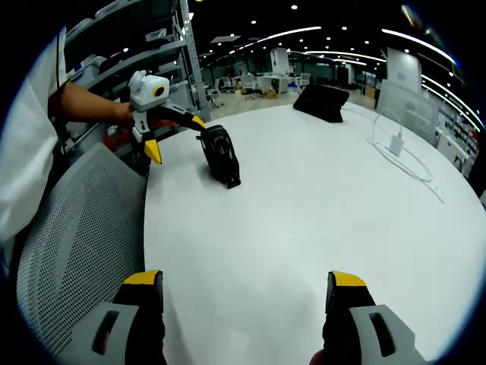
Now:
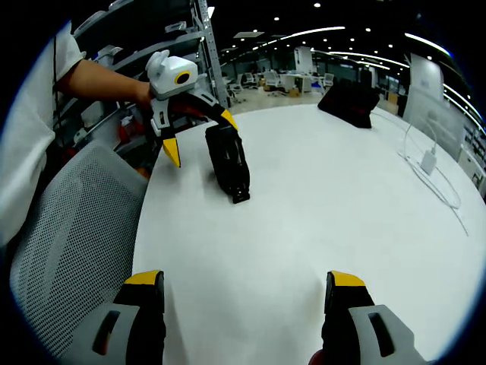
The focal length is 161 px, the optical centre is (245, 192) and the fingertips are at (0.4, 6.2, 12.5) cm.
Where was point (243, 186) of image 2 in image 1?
[235, 175]
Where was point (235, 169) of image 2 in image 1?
[226, 161]
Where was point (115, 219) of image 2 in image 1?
[120, 216]
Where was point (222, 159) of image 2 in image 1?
[216, 153]
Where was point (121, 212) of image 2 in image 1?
[125, 210]
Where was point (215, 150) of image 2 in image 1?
[211, 147]
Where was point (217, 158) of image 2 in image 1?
[213, 153]
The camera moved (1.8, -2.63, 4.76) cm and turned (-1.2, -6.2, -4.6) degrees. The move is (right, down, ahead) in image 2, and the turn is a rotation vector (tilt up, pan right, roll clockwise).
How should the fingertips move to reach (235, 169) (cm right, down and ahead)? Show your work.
Match in image 1: (226, 161)
Lens distortion: small
Corrected for the turn = (226, 161) rotated by (1.2, 6.2, 4.6) degrees = (246, 157)
Shift in y = 157 - 169 = -12 px
Pixels from centre = 157 - 192 = -35 px
Depth = (focal length × move down - pixels from centre × move ahead) / shift = (161 × (-2.63) - (-35) × 4.76) / (-12) = (-423.43 - (-166.6)) / (-12) = -256.83 / (-12) = 21.4 cm
Right of the camera ≈ -1.4 cm
Down from the camera ≈ -3.2 cm
From the fingertips = (right, down, depth) - fingertips = (-1.4, -3.2, 21.4) - (0.4, 6.2, 12.5) = (-1.8, -9.4, 8.9) cm
Would the fingertips close on that exact spot? no
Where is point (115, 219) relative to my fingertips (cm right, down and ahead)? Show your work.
Match in image 1: (120, 216)
Lens distortion: too large to triangulate
Depth ≈ 20.5 cm
Right of the camera ≈ -22.1 cm
Down from the camera ≈ 4.5 cm
From the fingertips = (right, down, depth) - fingertips = (-22.1, 4.5, 20.5) - (0.4, 6.2, 12.5) = (-22.5, -1.7, 8.0) cm
Would the fingertips close on that exact spot? no
